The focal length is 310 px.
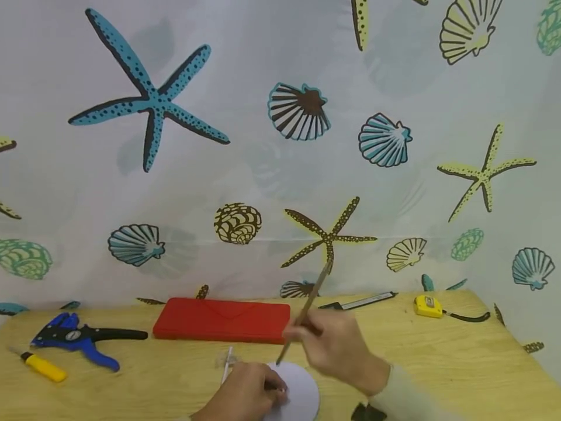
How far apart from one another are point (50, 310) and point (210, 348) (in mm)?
339

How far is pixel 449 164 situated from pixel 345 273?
0.324 meters

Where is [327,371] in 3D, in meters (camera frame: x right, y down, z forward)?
(0.056, 0.212, 0.365)

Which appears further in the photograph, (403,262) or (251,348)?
(403,262)

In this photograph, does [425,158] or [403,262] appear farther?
[403,262]

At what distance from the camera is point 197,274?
25.09 inches

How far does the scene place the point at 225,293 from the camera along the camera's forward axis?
2.218 ft

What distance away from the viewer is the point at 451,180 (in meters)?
0.558

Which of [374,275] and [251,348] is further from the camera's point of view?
[374,275]

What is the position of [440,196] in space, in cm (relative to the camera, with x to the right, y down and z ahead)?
(31.4, -3.0, 57.5)

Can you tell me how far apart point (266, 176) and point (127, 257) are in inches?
11.75

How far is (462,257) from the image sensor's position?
67.4cm

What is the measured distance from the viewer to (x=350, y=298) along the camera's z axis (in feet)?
2.314

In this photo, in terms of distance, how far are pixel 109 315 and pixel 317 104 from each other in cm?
59.8

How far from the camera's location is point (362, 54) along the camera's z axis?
426 mm

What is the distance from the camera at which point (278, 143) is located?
48.7cm

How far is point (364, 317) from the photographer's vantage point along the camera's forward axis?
66.4 centimetres

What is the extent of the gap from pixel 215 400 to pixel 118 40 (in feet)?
1.732

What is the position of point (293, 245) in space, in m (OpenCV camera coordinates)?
(0.028, 0.077, 0.614)

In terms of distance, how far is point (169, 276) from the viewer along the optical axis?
63.3 centimetres

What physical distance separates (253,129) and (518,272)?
0.612 meters
